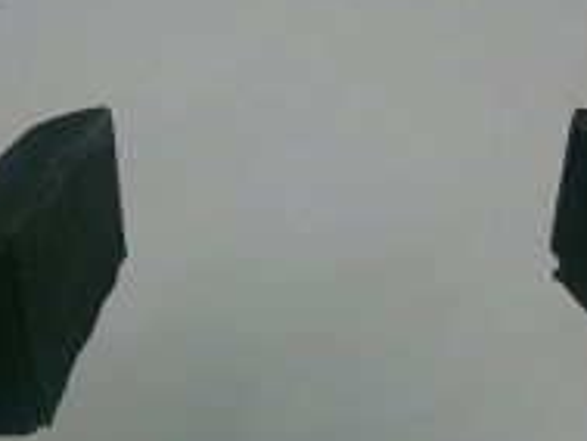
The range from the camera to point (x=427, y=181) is 244 mm.
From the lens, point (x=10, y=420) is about 81 mm away.
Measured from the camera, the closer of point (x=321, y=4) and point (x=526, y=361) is point (x=526, y=361).
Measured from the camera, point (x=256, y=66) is 276 mm away.
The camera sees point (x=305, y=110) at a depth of 262 mm.
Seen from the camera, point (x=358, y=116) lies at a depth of 263 mm.
